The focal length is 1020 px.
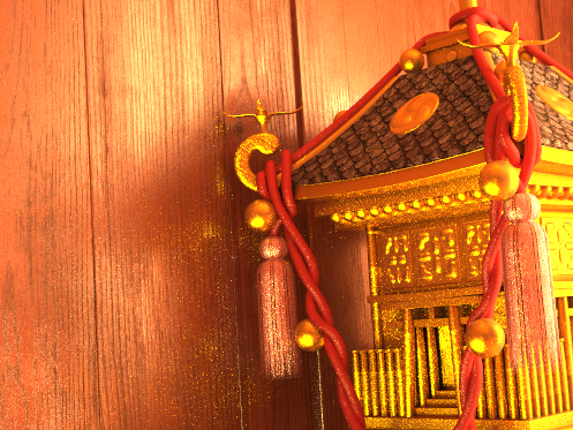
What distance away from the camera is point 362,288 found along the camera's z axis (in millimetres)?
1883

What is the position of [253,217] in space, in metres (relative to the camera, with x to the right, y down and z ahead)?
(-0.05, 0.00, 1.65)

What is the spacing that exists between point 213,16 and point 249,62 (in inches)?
4.0

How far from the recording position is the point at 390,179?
1.51 meters

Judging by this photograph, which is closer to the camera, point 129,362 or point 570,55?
point 129,362

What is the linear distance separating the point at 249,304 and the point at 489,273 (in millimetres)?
489

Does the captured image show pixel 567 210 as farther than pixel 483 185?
Yes

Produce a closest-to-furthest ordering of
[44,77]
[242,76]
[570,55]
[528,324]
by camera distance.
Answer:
[528,324] → [44,77] → [242,76] → [570,55]

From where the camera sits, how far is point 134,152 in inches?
63.0

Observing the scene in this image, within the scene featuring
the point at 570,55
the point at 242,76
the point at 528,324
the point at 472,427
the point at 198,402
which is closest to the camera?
the point at 528,324

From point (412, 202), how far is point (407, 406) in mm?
315

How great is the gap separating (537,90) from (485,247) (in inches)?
10.5

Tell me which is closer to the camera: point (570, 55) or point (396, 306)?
point (396, 306)

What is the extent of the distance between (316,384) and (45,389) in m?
0.51

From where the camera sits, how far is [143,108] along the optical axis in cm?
162

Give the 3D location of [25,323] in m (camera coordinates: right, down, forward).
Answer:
(-0.36, 0.15, 1.45)

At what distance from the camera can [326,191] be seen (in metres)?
1.60

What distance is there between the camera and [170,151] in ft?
5.40

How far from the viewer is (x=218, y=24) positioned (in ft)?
5.72

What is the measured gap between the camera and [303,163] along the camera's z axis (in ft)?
5.53

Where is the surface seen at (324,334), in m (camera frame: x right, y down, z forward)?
(0.06, 0.19, 1.61)

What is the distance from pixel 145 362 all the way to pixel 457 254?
50cm

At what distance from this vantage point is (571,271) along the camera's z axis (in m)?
1.57
